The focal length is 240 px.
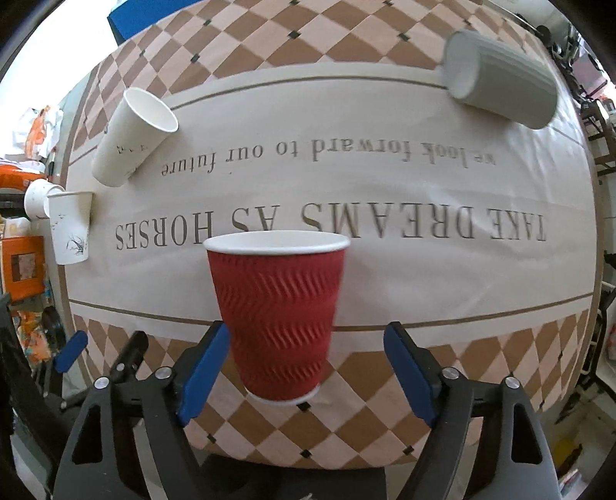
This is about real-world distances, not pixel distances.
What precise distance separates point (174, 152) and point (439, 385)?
272mm

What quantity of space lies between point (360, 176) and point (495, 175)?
141 millimetres

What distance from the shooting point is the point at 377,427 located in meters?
0.200

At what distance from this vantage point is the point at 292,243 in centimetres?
16.9

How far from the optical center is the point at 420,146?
172 mm

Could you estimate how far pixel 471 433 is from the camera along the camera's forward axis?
187 millimetres

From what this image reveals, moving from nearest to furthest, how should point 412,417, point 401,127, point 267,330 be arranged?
point 267,330 → point 401,127 → point 412,417

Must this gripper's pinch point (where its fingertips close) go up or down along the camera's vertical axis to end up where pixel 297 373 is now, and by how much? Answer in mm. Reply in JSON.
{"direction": "down", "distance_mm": 34}

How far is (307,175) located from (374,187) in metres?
0.055

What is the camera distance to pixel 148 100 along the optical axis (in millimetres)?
161

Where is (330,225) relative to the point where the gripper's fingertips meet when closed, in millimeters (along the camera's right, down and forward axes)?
(18, -65, 58)

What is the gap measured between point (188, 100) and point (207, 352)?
0.251 m

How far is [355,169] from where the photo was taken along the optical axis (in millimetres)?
180

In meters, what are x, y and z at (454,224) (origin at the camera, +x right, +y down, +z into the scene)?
(0.128, -0.032, 0.175)

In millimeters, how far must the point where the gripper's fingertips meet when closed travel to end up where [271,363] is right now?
33

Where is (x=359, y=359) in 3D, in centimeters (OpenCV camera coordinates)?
(4.7, 8.7, 19.5)

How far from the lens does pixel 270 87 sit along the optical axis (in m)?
0.180

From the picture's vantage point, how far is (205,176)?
19.5 cm

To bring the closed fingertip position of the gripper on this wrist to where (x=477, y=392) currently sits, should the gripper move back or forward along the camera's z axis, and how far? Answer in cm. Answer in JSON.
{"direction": "back", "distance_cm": 6.8}

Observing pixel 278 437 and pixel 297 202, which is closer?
pixel 297 202

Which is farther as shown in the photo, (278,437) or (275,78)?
(278,437)

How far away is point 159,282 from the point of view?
0.211m

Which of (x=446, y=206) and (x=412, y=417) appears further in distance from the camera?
(x=412, y=417)

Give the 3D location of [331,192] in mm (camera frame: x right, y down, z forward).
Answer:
(20, -56, 184)

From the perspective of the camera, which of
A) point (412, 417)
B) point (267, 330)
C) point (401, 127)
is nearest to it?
point (267, 330)

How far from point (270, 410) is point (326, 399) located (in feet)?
0.202
